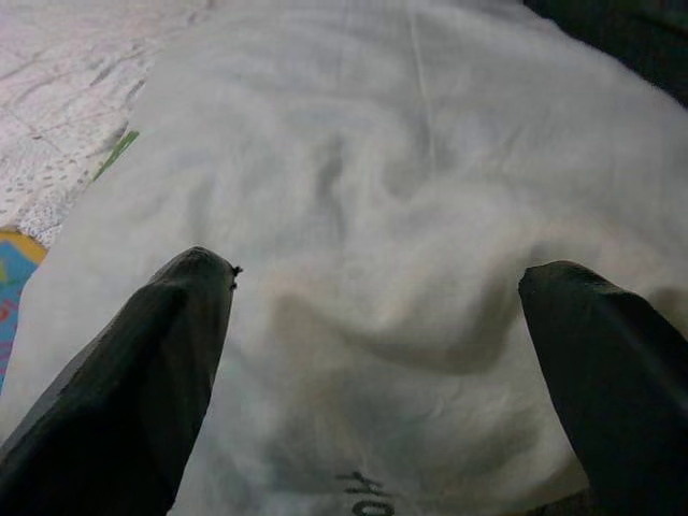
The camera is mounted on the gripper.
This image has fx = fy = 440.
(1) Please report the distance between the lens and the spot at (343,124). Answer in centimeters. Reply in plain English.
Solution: The depth of the spot at (343,124) is 16.7 centimeters.
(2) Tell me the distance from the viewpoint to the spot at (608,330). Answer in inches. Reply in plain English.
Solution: From the viewpoint of this photo, the spot at (608,330) is 2.8 inches away.
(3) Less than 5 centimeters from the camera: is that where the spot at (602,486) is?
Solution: nope
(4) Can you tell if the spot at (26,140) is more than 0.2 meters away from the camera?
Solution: yep
